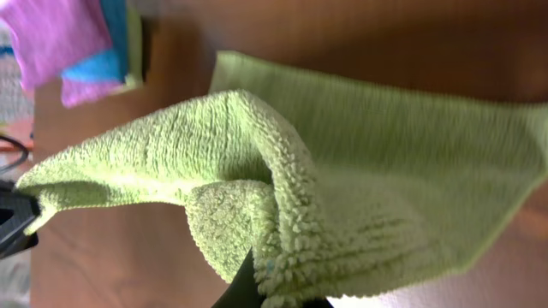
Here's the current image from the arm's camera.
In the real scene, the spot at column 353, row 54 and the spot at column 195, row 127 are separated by 148 mm, point to point.
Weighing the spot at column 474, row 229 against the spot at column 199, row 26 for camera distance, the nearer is the spot at column 474, row 229.
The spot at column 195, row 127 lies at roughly 167 mm from the camera.
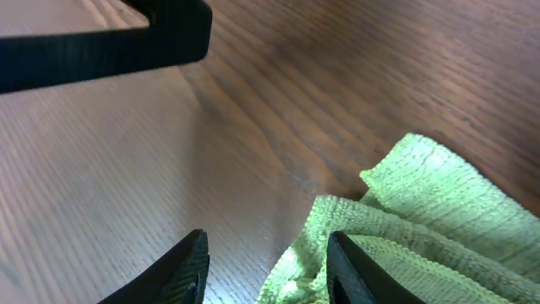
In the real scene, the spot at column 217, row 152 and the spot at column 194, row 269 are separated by 120 mm, point to point.
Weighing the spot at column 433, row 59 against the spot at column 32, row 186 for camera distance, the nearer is the spot at column 433, row 59.
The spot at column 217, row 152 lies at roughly 192 mm from the camera.
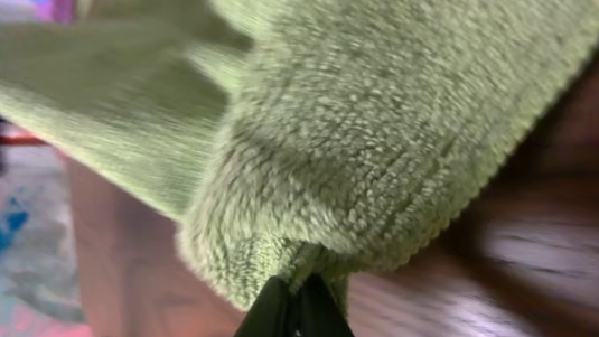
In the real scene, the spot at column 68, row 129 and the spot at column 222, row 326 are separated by 141 mm, point to point.
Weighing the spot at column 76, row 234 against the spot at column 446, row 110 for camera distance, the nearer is the spot at column 446, row 110.
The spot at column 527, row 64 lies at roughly 78 mm from the camera.
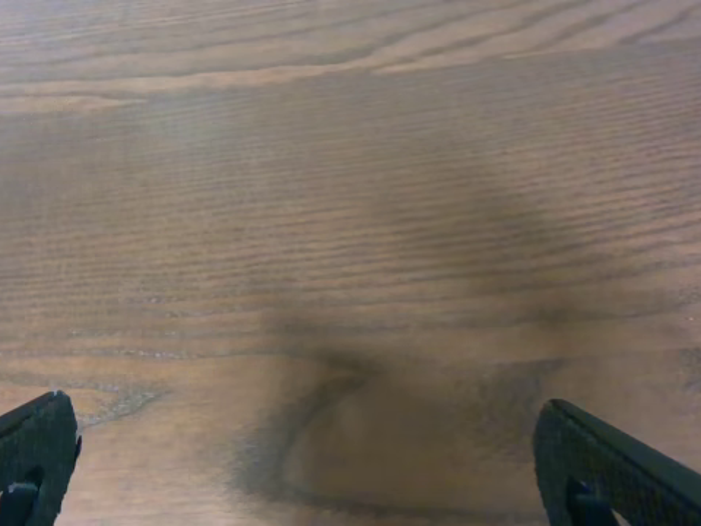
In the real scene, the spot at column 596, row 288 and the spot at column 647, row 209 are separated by 51 mm, point to point.
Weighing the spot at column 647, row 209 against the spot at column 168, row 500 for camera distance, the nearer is the spot at column 168, row 500.
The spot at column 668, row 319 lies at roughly 201 mm from the camera.
